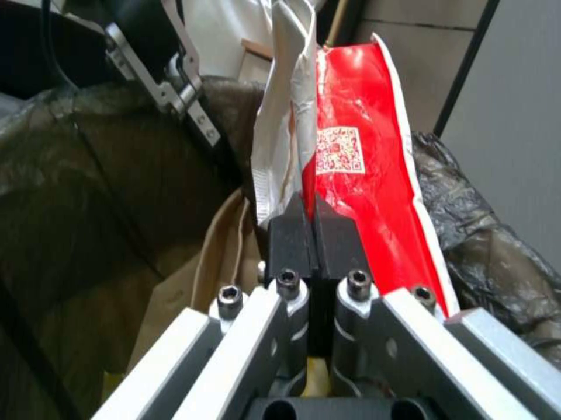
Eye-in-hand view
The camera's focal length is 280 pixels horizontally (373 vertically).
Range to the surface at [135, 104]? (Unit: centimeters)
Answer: The depth is 18.1 centimeters.
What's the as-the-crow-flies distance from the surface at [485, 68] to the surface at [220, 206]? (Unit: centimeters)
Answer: My estimate is 45.4 centimeters.
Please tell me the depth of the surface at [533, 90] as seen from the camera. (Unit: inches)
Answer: I'd estimate 15.3 inches.
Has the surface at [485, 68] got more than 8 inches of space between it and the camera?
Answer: yes
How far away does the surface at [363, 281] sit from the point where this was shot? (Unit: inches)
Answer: Roughly 3.6 inches.
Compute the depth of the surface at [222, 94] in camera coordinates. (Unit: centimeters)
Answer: Roughly 21.7 centimeters from the viewpoint.
